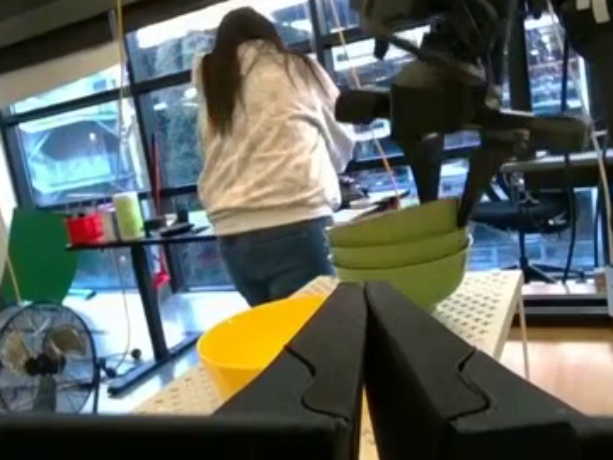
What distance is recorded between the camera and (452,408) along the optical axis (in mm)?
60

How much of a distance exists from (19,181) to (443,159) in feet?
15.451

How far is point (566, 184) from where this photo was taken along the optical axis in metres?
1.176

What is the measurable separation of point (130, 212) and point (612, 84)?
2.305 m

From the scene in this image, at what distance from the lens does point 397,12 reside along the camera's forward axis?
32.4 cm

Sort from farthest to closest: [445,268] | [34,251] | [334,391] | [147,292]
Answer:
[34,251], [147,292], [445,268], [334,391]

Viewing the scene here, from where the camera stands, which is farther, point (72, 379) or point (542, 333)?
point (72, 379)

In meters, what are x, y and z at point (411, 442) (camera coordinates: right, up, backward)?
(0.013, -0.027, -0.071)

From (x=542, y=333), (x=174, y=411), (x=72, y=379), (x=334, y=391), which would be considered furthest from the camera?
(x=72, y=379)

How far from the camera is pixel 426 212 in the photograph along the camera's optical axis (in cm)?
41.3

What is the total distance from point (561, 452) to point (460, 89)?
1.116ft

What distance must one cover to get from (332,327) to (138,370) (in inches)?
117.03

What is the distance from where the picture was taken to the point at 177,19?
361.8cm

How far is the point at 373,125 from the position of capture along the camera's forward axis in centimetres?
43.5

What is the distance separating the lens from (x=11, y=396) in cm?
254.9

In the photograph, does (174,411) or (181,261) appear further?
(181,261)

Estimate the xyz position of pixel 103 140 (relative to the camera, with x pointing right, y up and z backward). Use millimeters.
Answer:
(-1507, 666, -4073)

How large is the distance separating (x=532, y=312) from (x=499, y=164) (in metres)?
0.410

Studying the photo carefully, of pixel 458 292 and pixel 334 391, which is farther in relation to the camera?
pixel 458 292

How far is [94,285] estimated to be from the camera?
382.1 cm

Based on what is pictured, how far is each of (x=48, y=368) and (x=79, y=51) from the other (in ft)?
8.024

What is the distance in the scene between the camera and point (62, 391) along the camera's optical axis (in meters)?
2.537

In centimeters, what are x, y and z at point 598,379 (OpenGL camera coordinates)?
(30.4, -15.5, -57.0)
